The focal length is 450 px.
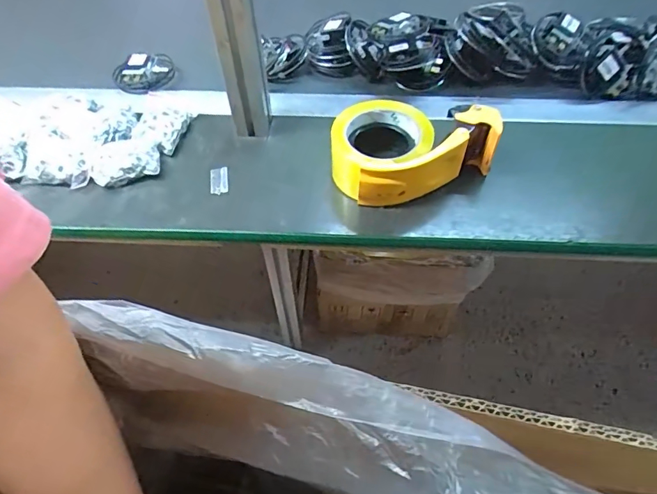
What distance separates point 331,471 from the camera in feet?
0.83

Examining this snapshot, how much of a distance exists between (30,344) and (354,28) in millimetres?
546

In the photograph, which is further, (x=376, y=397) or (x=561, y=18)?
(x=561, y=18)

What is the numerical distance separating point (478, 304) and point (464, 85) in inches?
29.12

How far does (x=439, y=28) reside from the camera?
2.027 feet

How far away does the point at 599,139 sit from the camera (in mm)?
598

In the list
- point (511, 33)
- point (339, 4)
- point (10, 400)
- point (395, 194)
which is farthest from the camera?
point (339, 4)

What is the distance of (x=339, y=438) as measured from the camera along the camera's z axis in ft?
0.82

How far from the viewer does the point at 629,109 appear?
594 mm

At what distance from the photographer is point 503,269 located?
1158 mm

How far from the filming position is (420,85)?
613mm

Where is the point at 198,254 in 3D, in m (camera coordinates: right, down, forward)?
(-0.216, 0.012, 0.754)

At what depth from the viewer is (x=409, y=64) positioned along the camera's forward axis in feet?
1.92

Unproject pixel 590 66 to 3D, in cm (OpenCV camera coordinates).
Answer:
(33.6, -23.1, 58.3)

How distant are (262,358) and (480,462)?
0.411ft

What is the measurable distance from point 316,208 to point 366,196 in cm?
7.2

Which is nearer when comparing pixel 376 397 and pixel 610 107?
pixel 376 397

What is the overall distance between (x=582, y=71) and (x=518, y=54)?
0.277 ft

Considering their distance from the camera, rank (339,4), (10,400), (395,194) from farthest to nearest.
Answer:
(339,4), (395,194), (10,400)

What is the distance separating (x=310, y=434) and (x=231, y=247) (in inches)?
20.11

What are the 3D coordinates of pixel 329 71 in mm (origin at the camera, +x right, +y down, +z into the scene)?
(1, -249, 645)

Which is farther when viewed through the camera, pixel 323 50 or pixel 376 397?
pixel 323 50

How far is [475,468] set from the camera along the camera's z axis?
23.0 cm
